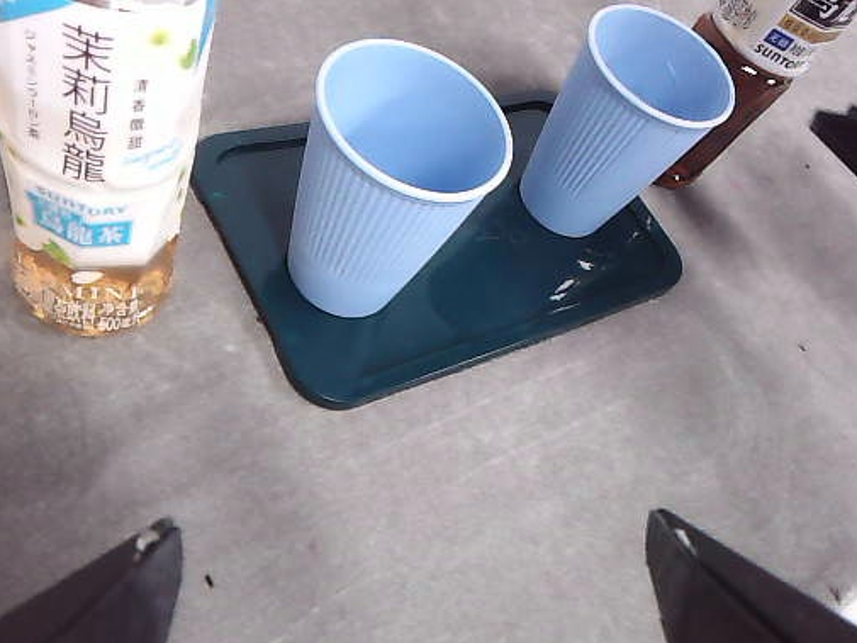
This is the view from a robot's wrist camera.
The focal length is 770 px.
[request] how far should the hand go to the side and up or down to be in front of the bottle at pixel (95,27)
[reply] 3.3 inches to the left, 3.1 inches up
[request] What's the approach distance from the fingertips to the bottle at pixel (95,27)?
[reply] 4.5 inches
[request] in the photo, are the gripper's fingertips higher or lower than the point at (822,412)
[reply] lower
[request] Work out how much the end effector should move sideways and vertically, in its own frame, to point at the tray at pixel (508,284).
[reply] 2.0 inches to the right, 1.7 inches down
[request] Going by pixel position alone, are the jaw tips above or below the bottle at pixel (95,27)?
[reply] below
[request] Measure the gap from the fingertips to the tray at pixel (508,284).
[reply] 12.6 inches
